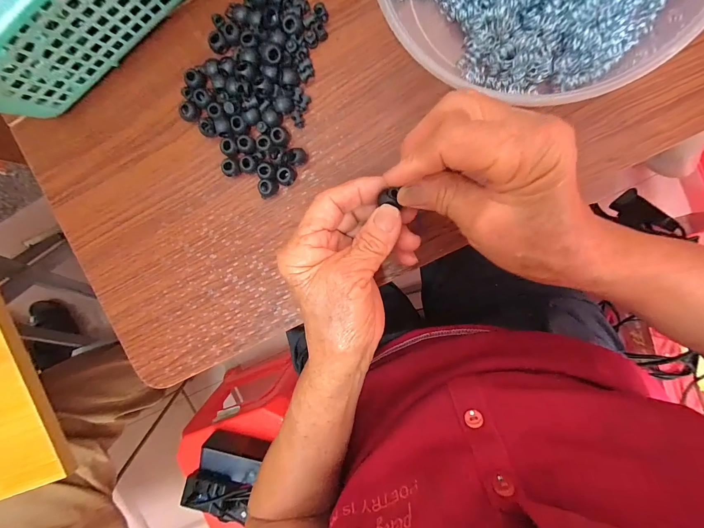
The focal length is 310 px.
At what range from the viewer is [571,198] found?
5.42 inches

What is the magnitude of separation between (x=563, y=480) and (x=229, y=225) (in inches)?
11.69

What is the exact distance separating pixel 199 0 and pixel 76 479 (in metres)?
0.636

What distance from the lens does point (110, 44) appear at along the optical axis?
0.830 ft

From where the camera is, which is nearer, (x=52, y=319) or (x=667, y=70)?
(x=667, y=70)

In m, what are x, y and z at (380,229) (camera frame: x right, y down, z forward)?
(0.017, -0.021, 0.193)

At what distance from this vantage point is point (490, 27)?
223 mm

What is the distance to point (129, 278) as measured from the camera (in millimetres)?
299

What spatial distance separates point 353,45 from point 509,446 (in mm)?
317

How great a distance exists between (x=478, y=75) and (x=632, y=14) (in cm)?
10.1

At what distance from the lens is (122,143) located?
0.290 metres

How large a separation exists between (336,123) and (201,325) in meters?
0.216

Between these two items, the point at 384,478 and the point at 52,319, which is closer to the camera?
the point at 384,478

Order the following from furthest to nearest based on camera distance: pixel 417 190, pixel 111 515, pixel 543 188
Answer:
pixel 111 515 > pixel 417 190 > pixel 543 188

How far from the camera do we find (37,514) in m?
0.430

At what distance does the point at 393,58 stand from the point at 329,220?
0.153 meters

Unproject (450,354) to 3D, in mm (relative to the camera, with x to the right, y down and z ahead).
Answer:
(92, 85, 294)

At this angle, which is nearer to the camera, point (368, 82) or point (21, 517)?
point (368, 82)

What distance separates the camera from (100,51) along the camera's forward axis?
25.2 cm

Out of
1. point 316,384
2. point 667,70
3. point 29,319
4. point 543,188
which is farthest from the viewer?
point 29,319

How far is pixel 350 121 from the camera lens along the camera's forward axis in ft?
0.849

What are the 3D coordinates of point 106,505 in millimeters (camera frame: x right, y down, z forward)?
(-396, 389, 505)

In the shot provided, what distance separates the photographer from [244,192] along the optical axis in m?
0.271
